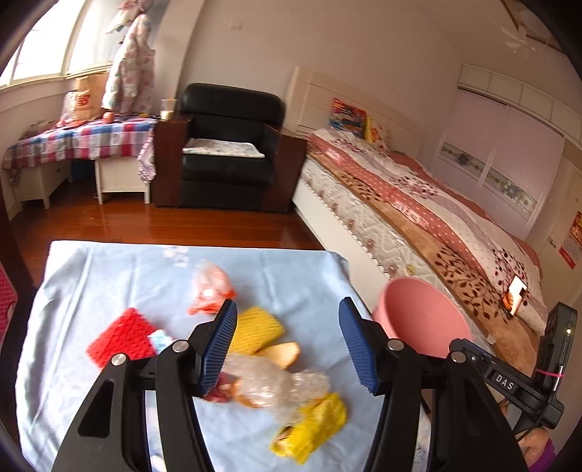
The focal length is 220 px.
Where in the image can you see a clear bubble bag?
(276, 385)

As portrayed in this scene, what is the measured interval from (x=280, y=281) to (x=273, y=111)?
1.681 meters

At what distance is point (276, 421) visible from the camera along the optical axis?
0.181 m

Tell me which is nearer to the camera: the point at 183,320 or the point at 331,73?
the point at 183,320

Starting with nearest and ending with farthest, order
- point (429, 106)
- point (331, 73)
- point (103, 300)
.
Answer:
point (103, 300) < point (331, 73) < point (429, 106)

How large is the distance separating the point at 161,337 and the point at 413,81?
2.997 metres

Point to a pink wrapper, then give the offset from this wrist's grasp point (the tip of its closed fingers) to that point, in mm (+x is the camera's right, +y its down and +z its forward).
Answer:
(211,291), offset (-93, 18, 123)

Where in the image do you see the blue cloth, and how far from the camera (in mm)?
(109, 272), 246 mm

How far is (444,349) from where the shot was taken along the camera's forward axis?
0.346 metres

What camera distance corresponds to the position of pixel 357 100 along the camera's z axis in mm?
1709

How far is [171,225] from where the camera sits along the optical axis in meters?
1.136

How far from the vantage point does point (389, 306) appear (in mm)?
404

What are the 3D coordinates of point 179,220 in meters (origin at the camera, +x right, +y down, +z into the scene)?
(-0.644, -0.153, 1.190)

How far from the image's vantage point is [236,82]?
1435 millimetres

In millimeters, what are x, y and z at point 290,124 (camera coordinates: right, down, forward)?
(10, -1039, 1701)

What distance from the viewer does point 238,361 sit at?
0.178m

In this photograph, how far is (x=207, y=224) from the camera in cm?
123.5

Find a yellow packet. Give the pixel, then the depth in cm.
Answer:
[313, 427], 16.1 cm

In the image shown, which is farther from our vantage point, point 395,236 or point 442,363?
point 395,236

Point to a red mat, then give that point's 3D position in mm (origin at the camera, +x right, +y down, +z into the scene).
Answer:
(122,338), at (-178, 97, 175)

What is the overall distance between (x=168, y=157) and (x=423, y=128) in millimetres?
2858

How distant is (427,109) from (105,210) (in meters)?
3.424
